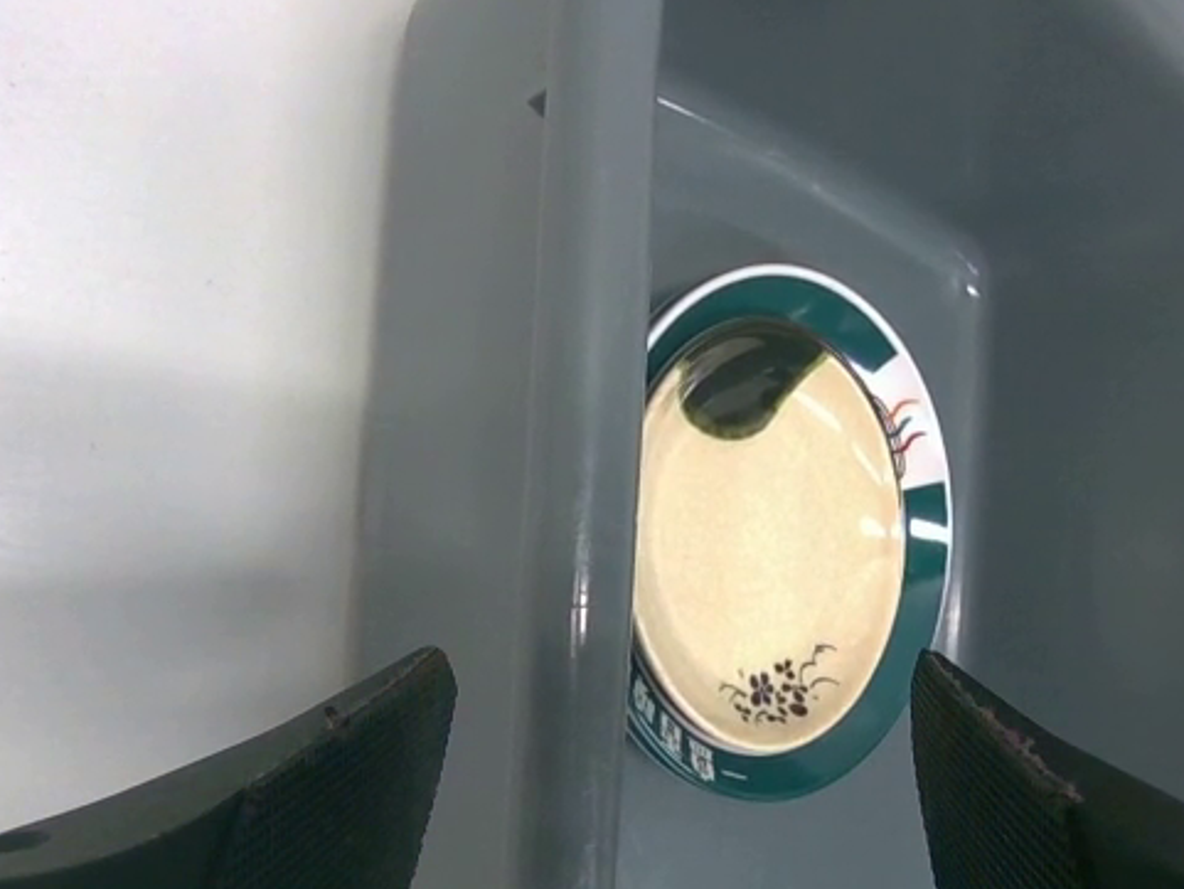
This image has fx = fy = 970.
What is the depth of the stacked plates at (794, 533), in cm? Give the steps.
Real size ≈ 19.7 cm
Edge pixels: (779, 798), (809, 269)
Apparent size = √((809 - 779)² + (798 - 269)²) = 530 px
Distance = focal length · real size / apparent size = 970 · 19.7 / 530 = 36.1 cm
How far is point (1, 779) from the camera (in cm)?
22.3
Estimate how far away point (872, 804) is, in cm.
44.7
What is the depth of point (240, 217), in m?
0.255
